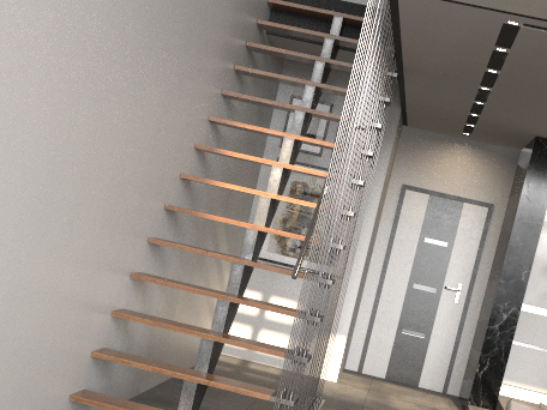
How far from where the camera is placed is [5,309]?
14.6ft

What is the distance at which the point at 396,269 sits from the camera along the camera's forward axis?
1115 centimetres

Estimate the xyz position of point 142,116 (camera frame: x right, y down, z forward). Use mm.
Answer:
(-723, -476, 5902)

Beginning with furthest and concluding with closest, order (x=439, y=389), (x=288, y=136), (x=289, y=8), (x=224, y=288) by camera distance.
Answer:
(x=439, y=389) > (x=224, y=288) > (x=289, y=8) > (x=288, y=136)

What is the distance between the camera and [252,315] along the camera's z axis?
399 inches

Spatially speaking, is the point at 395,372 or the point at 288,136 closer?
the point at 288,136

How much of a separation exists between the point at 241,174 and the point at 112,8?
14.1 ft

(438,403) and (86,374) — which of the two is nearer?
(86,374)

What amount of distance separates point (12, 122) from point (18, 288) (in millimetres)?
790

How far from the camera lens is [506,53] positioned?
6.43m

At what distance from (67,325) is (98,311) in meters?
0.51

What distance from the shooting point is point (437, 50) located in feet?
22.4

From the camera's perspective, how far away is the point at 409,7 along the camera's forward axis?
5.82m

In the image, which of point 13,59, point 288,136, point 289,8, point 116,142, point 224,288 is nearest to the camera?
point 13,59

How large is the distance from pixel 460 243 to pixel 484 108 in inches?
103

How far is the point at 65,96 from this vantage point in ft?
15.3

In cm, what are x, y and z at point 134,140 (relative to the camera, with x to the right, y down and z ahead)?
(-76, -34, 586)

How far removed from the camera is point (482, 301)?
11.0m

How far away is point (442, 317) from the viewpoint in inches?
435

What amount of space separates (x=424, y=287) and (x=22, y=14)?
7.64 m

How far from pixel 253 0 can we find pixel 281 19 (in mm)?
779

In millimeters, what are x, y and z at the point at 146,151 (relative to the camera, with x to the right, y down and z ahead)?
(-728, -299, 6138)

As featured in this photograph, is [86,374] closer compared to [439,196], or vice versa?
[86,374]
